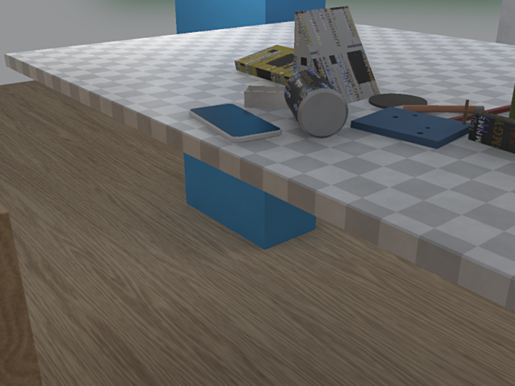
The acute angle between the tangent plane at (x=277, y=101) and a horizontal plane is 90°.
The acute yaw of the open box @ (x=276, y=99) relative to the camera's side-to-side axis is 7°.
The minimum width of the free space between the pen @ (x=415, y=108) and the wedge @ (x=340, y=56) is 71mm.
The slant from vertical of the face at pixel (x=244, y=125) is 90°.
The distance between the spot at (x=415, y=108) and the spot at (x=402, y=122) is 91mm.
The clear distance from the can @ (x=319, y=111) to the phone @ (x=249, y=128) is 23mm.
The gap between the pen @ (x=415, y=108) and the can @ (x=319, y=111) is 95mm.
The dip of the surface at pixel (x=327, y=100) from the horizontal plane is 90°.
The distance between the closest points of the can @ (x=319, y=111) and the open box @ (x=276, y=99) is 25mm.
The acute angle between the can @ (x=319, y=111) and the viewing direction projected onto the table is 6°.
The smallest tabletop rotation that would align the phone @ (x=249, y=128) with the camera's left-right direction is 62°.
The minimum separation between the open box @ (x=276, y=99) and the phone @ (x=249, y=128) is 16mm.
